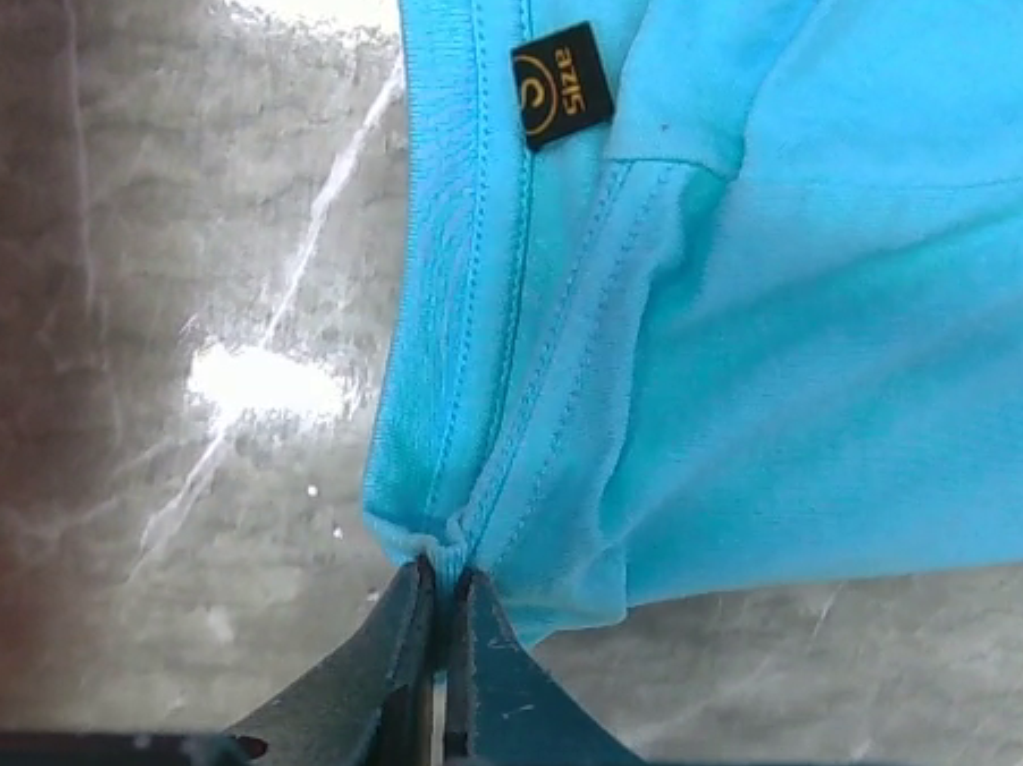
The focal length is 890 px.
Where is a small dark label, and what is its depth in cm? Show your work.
Pixel: (563, 89)
Endpoints: (544, 37), (573, 132)
Size in the image = √((573 - 544)² + (132 - 37)²) = 99 px
Physical size ≈ 1.6 cm
Distance from the camera = focal length × physical size / size in the image = 890 × 1.6 / 99 = 14.4 cm
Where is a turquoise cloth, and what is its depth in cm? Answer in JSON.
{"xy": [860, 307], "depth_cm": 16.1}
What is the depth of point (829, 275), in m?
0.16
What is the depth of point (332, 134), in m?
0.16
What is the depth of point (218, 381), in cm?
17.5
